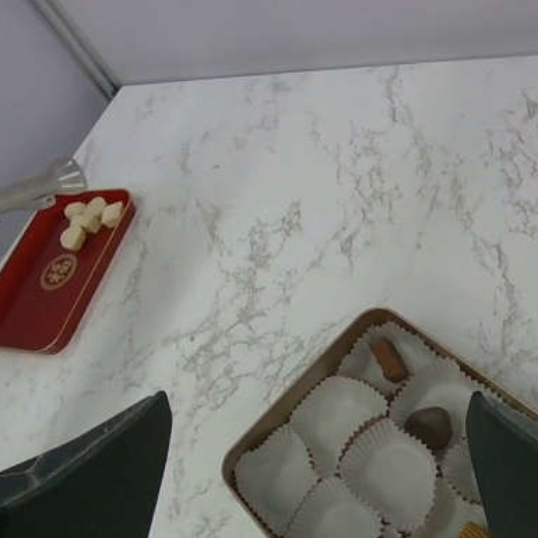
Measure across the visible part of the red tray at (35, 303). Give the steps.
Actual size ≈ 23.4 cm
Edges: (9, 348), (102, 190)
Size in the image = √((102 − 9)² + (348 − 190)²) = 183 px
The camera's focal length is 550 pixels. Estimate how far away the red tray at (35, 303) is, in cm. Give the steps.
Depth = focal length × actual size ÷ size in the image = 550 × 23.4 ÷ 183 = 70.3 cm
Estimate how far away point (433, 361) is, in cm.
42.7
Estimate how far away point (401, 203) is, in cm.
55.1
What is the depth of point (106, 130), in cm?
83.0
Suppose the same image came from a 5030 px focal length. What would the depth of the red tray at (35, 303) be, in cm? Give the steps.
Depth = focal length × actual size ÷ size in the image = 5030 × 23.4 ÷ 183 = 643.2 cm
